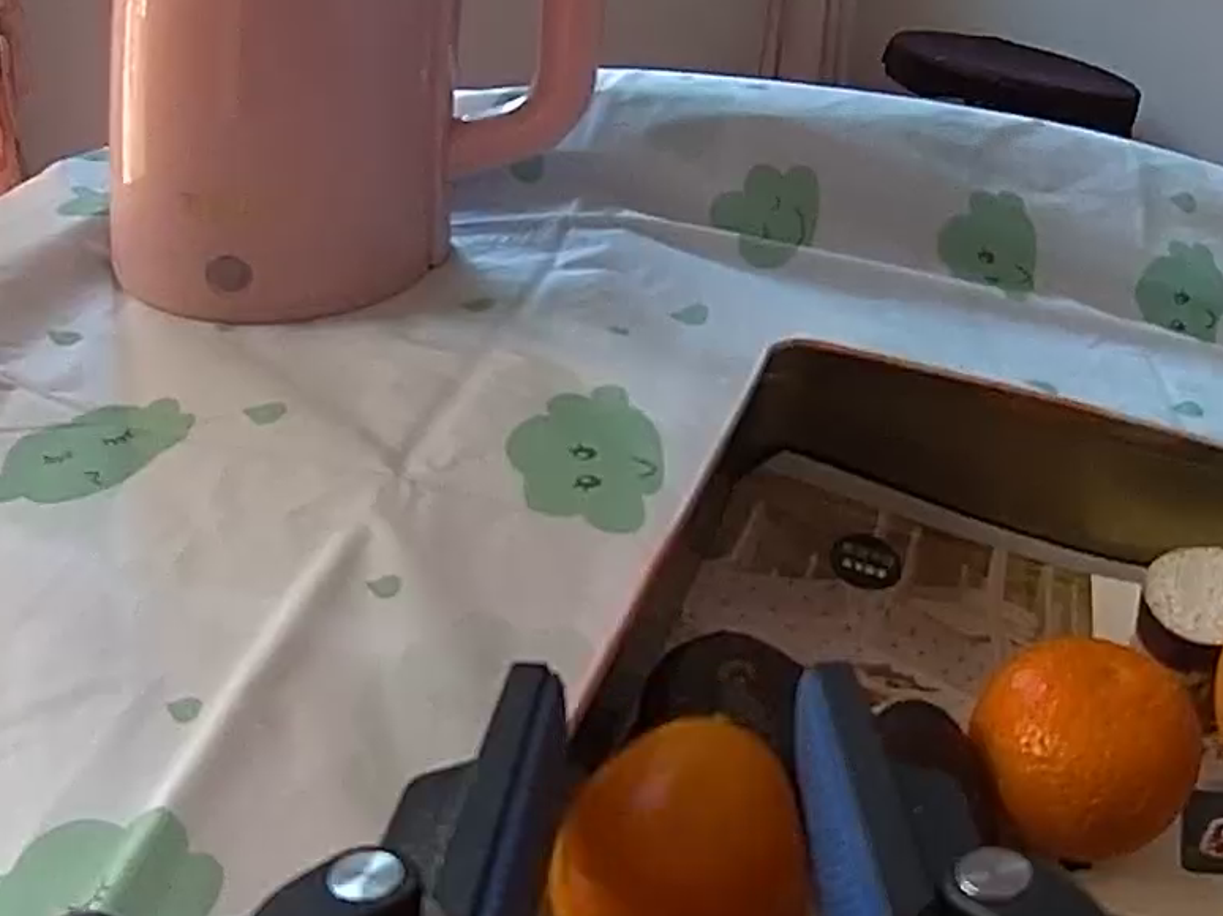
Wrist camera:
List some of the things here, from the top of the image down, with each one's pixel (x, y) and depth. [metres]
black round stool: [997, 73], 1.866 m
dark round object: [745, 679], 0.174 m
dark round object: [914, 732], 0.160 m

